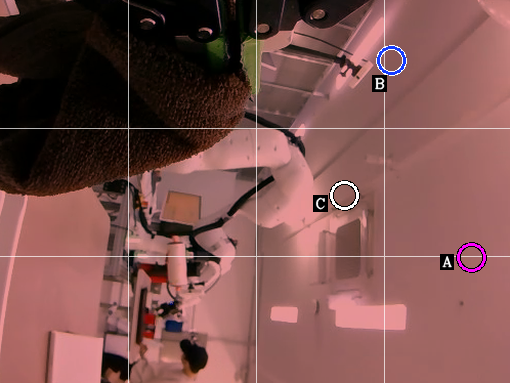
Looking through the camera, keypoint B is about 2.84 meters away.
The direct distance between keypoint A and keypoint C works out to 1.69 meters.
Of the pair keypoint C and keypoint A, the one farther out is keypoint C.
